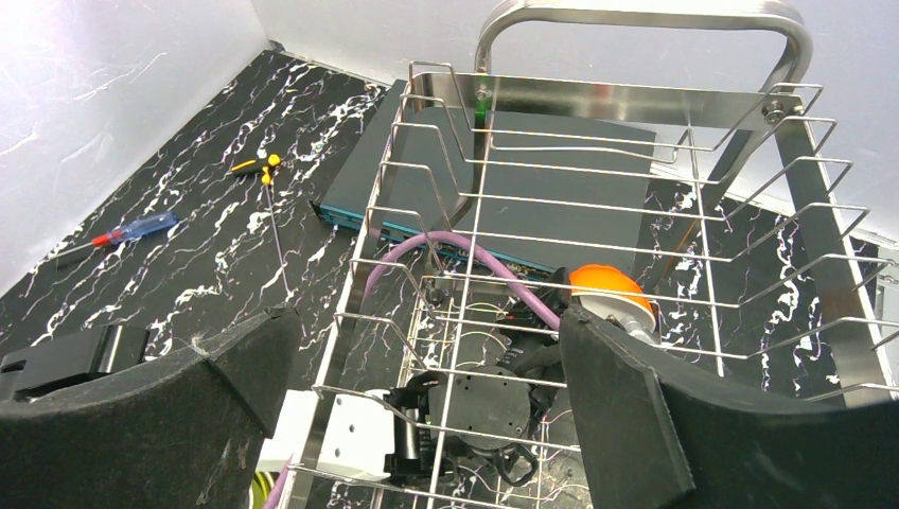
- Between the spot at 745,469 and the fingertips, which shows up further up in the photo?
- The fingertips.
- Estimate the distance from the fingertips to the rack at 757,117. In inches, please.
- 10.7 in.
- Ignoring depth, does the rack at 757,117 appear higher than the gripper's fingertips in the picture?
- Yes.
